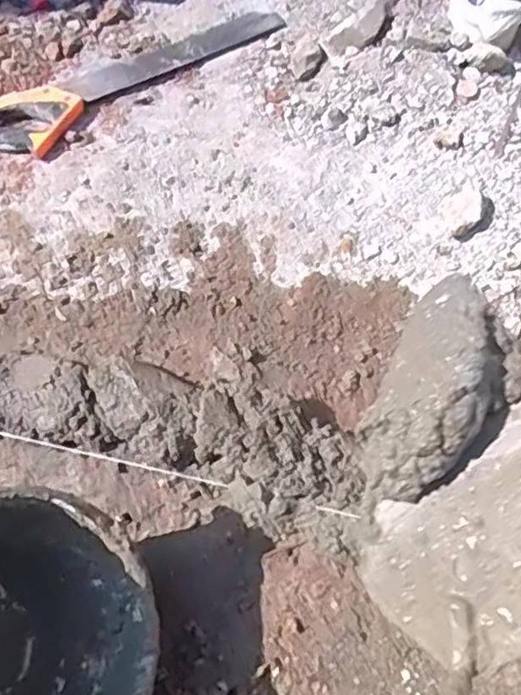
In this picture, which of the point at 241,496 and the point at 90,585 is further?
the point at 90,585

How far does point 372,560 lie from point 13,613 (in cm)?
51.9

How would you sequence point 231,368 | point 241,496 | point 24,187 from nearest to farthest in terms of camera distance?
point 241,496, point 231,368, point 24,187

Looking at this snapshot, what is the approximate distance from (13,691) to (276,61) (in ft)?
2.992

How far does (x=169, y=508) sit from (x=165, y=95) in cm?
62.2

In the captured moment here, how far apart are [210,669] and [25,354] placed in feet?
1.340

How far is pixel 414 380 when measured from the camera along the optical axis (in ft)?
0.891

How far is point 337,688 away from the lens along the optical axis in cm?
69.6

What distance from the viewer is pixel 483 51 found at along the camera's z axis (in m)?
0.971

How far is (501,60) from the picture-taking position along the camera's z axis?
0.983m

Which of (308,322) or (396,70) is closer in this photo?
(308,322)

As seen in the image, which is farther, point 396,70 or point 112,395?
point 396,70

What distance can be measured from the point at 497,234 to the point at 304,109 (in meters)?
0.346

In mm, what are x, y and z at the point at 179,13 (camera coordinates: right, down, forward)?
(-138, -563, 1053)

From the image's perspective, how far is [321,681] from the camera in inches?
27.52

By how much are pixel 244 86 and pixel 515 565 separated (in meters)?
0.891

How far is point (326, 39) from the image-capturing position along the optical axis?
1003 mm

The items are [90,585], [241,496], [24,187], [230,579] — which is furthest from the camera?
[24,187]

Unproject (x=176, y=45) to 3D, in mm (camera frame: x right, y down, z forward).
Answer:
(-138, -494, 1025)

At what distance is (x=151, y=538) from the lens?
2.444 feet

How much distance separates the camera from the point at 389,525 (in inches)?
11.96

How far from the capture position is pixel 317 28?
103.5 centimetres

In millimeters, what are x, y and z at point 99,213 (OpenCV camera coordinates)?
(-224, -186, 891)
